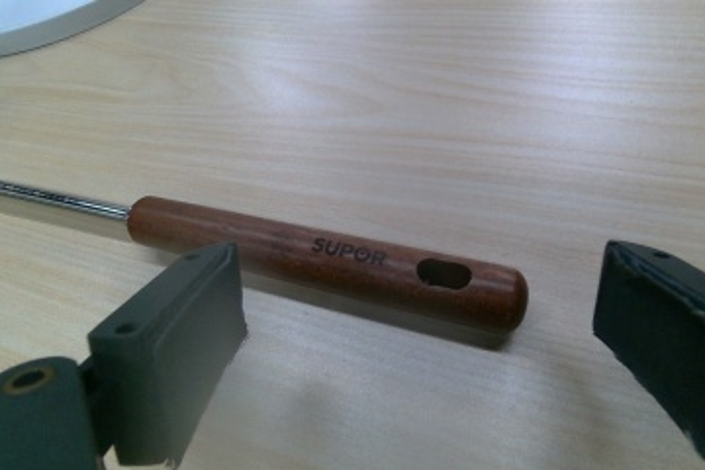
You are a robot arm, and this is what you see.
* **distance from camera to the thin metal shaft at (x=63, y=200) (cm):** 16.9
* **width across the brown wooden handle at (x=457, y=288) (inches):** 0.6
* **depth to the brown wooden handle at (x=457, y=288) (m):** 0.110
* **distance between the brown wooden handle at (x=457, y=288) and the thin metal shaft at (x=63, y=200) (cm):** 16.0
